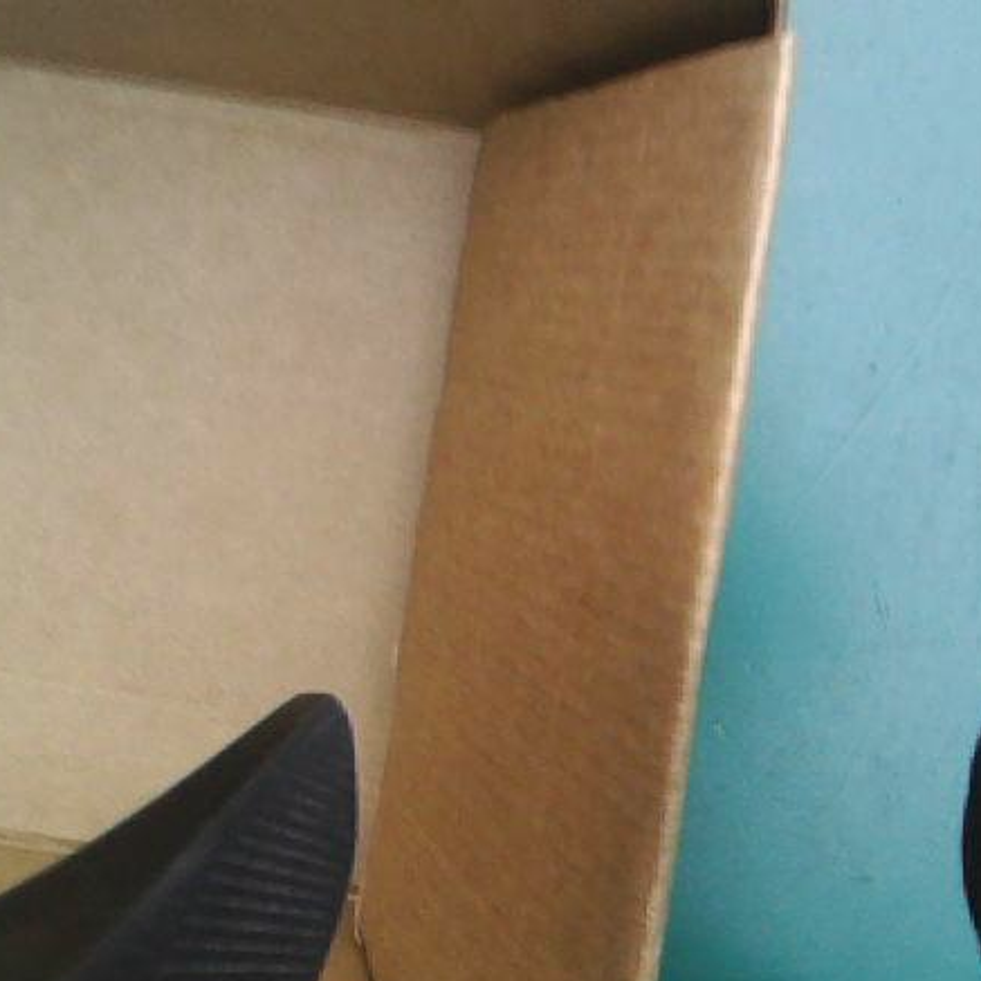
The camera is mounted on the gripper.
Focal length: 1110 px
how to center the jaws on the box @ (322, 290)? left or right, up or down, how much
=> I'd say 7.6 centimeters left and 2.6 centimeters up.
